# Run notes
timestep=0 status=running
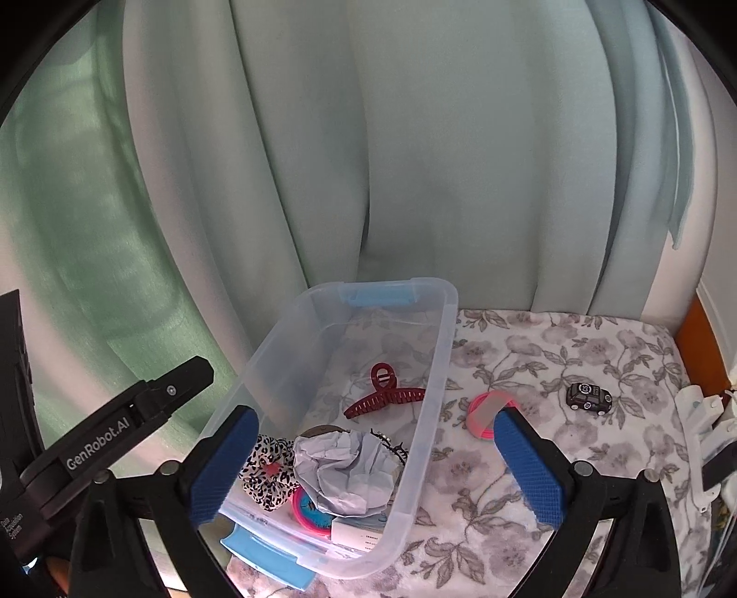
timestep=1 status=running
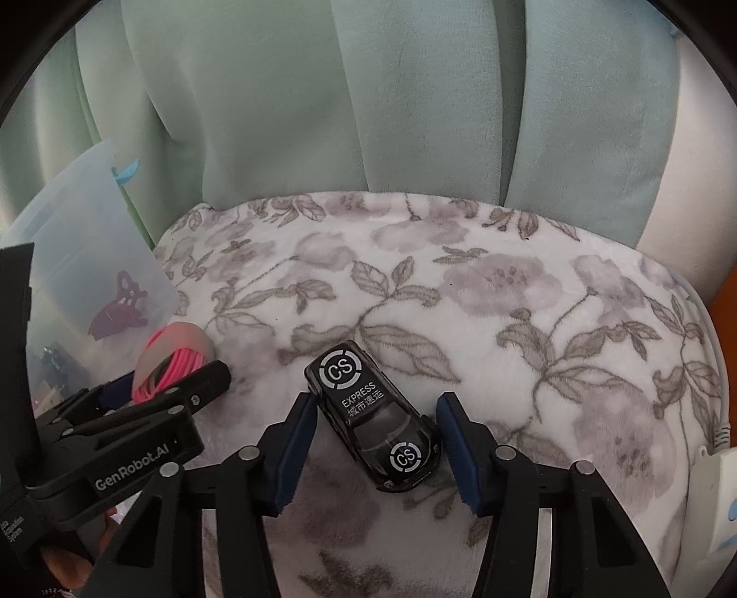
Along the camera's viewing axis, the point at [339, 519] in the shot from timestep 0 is 0.193m out.
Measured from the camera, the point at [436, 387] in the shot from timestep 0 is 0.206m away.
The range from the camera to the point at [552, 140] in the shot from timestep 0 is 0.223m.
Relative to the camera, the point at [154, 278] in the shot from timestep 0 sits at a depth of 0.276m.
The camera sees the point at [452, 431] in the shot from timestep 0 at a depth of 0.331m.
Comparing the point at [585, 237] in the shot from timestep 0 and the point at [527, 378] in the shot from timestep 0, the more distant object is the point at [527, 378] in the shot from timestep 0.
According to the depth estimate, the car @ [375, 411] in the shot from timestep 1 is 0.100m from the camera.
